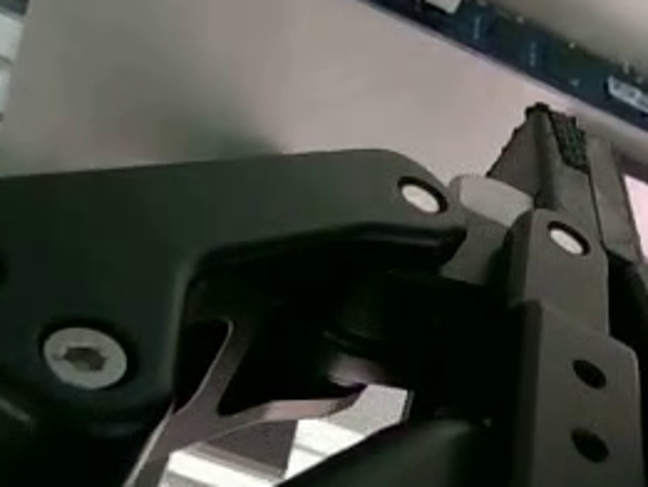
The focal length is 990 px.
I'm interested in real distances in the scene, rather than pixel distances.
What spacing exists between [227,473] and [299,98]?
0.16 m

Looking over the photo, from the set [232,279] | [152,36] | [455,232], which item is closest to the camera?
[232,279]

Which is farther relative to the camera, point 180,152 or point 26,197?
point 180,152

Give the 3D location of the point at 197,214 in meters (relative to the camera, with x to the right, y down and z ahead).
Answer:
(-0.012, -0.003, 0.099)

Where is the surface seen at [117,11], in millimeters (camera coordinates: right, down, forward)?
(-51, -59, 261)

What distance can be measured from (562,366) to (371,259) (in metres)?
0.03

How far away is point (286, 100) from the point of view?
0.27 m

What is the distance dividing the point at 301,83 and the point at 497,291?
0.16 meters

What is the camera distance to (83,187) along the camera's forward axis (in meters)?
0.10

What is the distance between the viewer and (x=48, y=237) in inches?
3.50

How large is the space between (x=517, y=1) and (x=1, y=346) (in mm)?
192

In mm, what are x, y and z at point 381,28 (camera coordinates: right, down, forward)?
(15, -55, 252)

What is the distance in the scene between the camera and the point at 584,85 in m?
0.23

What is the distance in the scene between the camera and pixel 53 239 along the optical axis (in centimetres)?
8.9

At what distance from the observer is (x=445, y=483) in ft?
0.28

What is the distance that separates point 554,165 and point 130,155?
0.16 m

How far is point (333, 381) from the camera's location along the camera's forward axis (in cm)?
11.6

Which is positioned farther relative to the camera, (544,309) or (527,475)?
(544,309)

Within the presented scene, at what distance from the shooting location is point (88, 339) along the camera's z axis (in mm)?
81

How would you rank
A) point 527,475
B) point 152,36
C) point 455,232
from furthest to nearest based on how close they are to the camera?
point 152,36 > point 455,232 > point 527,475

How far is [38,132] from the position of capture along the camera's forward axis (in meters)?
0.29

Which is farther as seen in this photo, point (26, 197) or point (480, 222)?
point (480, 222)
